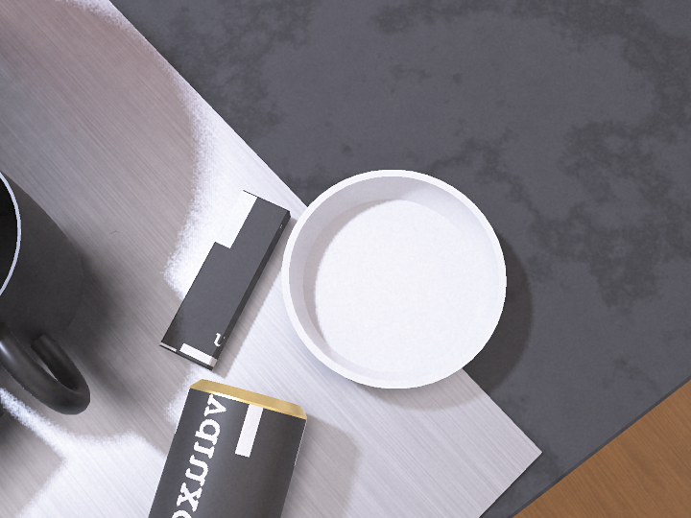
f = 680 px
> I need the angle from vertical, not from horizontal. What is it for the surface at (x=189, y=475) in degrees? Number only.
65
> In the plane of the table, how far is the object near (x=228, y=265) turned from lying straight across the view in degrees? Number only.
65
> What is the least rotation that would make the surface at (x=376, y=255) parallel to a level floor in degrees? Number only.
0
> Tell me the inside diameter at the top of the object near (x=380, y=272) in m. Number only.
0.097
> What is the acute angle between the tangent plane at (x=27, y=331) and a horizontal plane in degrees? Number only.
86
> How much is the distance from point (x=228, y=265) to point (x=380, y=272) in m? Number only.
0.074
